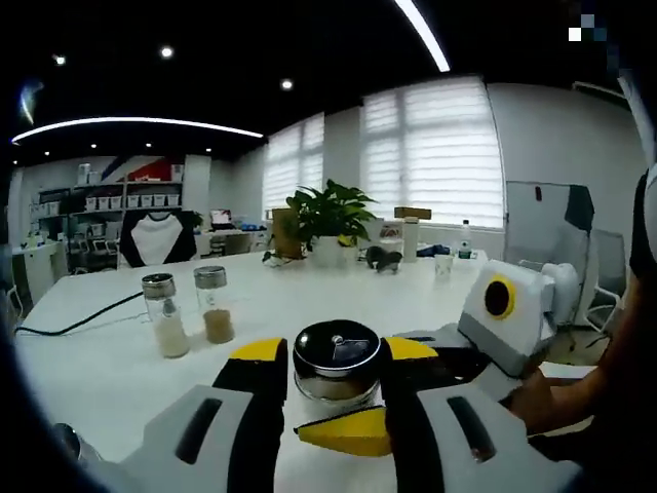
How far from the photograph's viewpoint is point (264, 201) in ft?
13.476

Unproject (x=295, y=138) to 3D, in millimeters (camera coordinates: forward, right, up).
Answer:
(3418, -705, 1858)

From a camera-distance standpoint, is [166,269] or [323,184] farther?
[323,184]

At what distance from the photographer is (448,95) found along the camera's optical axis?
1.785 meters

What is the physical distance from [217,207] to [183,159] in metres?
1.498

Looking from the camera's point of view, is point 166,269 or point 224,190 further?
point 224,190

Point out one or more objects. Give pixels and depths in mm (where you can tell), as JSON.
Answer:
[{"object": "white table", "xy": [93, 370]}, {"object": "upright seasoning bottle", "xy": [337, 361], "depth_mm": 89}]

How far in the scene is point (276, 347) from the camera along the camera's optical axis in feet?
0.306

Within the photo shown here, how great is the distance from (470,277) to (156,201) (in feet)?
16.730

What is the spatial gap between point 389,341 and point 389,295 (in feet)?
1.610

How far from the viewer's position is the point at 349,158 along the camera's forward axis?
2.718m

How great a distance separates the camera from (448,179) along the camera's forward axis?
6.494 ft

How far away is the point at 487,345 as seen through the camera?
0.108m

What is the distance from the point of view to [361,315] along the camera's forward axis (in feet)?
1.451

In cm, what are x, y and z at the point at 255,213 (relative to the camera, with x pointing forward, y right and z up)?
(435.1, -170.8, 66.8)

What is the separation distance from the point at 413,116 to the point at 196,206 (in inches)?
180.66

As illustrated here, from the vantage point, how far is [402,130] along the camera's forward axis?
222.4 cm

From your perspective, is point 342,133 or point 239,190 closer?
point 342,133
